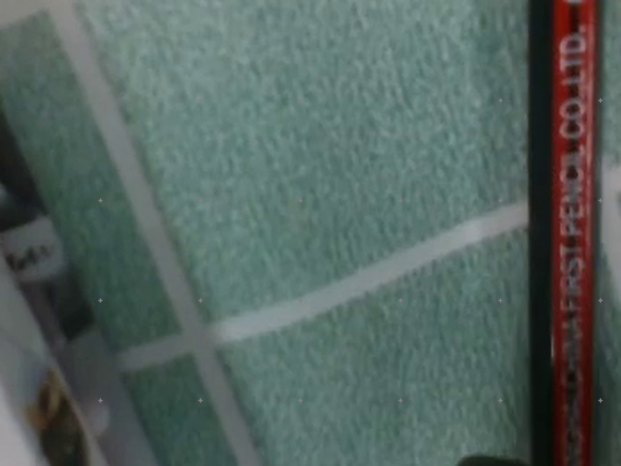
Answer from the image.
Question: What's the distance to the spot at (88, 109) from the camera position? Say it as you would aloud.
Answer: Eleven centimetres

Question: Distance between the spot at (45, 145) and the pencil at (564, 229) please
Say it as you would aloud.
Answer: Six centimetres

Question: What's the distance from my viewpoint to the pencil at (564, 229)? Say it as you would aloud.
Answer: Twelve centimetres

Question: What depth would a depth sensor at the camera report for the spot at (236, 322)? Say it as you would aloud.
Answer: Twelve centimetres

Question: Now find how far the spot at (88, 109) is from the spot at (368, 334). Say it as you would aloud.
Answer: Four centimetres

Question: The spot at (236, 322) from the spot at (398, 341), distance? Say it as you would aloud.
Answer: Two centimetres

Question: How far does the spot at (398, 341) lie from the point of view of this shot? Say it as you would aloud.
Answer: Thirteen centimetres

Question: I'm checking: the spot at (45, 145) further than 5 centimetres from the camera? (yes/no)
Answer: Yes

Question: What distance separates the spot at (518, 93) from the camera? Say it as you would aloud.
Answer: Twelve centimetres

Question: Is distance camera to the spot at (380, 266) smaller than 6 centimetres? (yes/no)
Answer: No

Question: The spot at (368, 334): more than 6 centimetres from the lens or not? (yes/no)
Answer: Yes

